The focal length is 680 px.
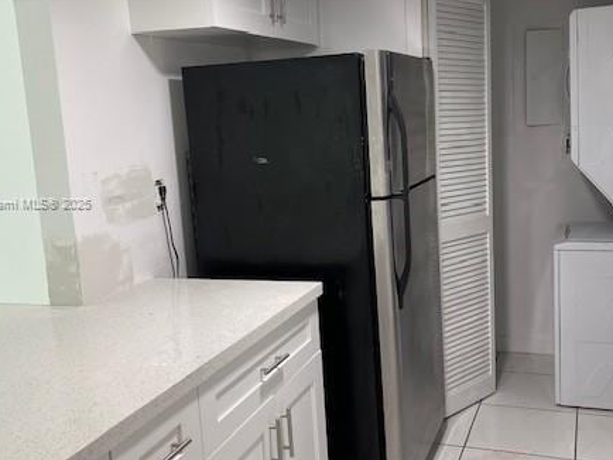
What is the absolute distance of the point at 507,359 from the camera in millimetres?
3779

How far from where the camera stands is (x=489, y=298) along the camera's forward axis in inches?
126

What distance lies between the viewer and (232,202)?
2.37 m

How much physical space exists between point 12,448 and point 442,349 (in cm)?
206

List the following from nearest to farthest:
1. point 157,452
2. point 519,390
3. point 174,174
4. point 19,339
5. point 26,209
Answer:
point 157,452 < point 19,339 < point 26,209 < point 174,174 < point 519,390

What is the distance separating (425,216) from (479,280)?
0.70 metres

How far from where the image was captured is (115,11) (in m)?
2.21

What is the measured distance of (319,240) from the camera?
2270 mm

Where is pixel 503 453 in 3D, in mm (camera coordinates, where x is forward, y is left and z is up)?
(2769, -808, -916)

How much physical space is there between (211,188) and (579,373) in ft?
6.27

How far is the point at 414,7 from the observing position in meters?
2.78

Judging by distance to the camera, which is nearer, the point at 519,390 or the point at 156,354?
the point at 156,354

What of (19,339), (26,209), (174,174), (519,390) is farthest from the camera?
(519,390)

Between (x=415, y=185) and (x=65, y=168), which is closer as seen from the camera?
(x=65, y=168)

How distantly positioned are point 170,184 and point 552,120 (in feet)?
6.85

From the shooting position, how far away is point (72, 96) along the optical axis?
2.04 meters

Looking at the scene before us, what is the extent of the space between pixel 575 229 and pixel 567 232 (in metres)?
0.07

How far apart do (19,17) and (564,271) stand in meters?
2.37

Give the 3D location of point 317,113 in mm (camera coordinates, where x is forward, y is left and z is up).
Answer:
(2196, -35, 380)

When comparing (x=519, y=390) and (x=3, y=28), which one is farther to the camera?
(x=519, y=390)

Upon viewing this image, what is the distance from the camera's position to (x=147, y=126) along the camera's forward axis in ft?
7.81

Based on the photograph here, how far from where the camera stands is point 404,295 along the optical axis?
234cm

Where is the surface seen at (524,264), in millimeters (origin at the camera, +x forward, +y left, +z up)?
(3732, -1220, -194)
